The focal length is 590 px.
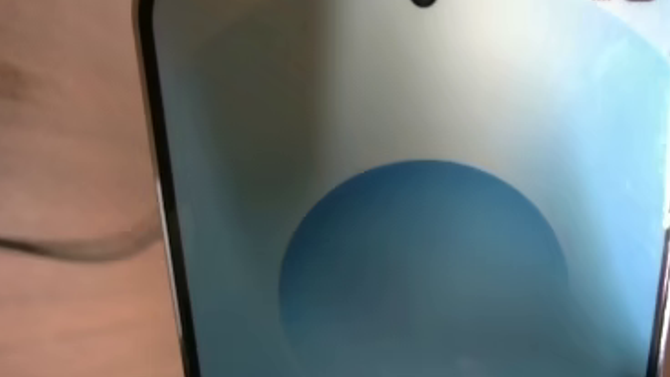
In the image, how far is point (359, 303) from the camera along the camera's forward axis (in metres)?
0.084

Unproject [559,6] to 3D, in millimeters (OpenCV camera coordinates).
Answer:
(28, -22, 70)

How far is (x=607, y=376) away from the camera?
0.081 metres

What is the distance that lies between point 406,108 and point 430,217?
0.60 inches

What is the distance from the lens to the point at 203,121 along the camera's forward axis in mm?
80

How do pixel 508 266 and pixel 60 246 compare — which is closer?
pixel 508 266

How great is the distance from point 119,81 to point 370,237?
0.778 feet

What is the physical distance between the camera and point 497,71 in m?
0.073

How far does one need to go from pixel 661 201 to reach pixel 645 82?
0.64 inches

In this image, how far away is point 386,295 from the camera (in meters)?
0.083

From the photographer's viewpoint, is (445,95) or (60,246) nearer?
(445,95)

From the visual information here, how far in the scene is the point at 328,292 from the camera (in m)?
0.084

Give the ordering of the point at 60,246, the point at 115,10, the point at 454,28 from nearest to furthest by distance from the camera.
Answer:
the point at 454,28 < the point at 115,10 < the point at 60,246

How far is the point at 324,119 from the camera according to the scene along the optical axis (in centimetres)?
7.8

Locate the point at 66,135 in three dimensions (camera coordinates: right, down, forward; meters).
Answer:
(-0.120, -0.024, 0.288)

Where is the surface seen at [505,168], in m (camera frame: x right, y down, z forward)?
(0.023, -0.003, 0.076)

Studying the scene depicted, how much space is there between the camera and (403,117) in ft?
0.252

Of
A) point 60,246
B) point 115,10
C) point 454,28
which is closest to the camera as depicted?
point 454,28

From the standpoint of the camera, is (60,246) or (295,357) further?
(60,246)

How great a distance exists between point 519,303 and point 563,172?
0.78 inches

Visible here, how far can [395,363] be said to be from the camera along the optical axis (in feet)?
0.280

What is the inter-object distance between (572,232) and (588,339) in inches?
0.66
